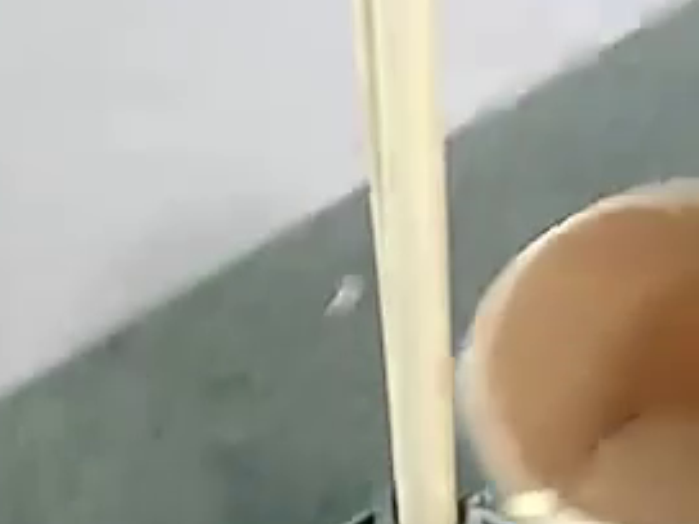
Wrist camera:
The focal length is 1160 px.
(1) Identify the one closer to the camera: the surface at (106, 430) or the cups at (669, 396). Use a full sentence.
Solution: The nearer to the camera, of the surface at (106, 430) and the cups at (669, 396), is the cups at (669, 396).
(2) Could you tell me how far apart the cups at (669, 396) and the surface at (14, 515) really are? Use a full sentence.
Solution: Taking depth into account, the cups at (669, 396) and the surface at (14, 515) are 290 millimetres apart.
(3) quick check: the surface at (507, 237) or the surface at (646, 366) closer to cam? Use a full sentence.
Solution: In the depth comparison of the surface at (507, 237) and the surface at (646, 366), the closer one is the surface at (646, 366).
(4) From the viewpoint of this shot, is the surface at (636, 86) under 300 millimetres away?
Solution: No.
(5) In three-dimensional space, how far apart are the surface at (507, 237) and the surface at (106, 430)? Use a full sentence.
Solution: The Euclidean distance from the surface at (507, 237) to the surface at (106, 430) measures 179 millimetres.
